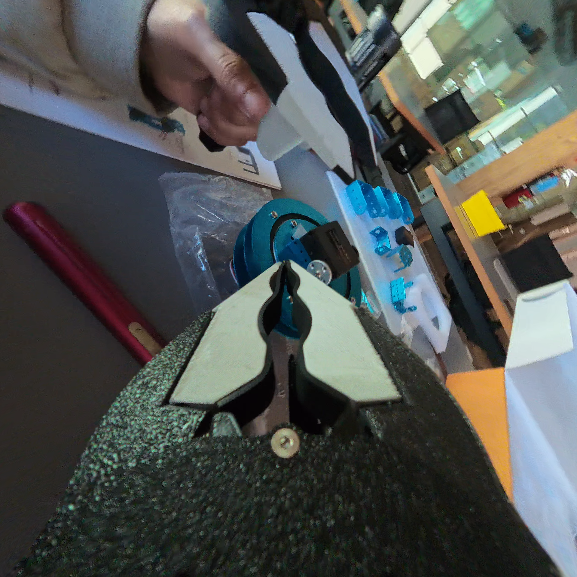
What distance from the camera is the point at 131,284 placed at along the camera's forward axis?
179 millimetres

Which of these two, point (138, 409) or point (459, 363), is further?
point (459, 363)

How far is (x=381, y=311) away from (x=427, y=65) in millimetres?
5293

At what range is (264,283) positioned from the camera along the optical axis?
112 mm

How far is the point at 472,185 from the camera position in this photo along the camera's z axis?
212.6cm

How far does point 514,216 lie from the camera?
3350mm

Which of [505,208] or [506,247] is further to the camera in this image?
[506,247]

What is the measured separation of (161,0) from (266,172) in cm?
18.1

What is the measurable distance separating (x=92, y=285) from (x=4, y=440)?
8.5 cm

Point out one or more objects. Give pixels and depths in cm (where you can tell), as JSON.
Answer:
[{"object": "clear plastic bag", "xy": [200, 218]}, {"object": "servo", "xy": [331, 246], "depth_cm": 18.1}]

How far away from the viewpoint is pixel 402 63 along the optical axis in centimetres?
404.2

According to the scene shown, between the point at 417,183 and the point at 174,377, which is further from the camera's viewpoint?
the point at 417,183

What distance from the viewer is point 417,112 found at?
5.071 feet

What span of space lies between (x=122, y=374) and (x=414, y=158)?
261.8cm

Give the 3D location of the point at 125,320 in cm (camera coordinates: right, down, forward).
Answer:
(-10.4, 2.1, 15.4)

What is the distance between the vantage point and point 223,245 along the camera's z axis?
0.241m

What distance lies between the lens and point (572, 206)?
3.543 m

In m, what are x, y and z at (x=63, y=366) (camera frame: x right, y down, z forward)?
(-0.132, 0.046, 0.142)
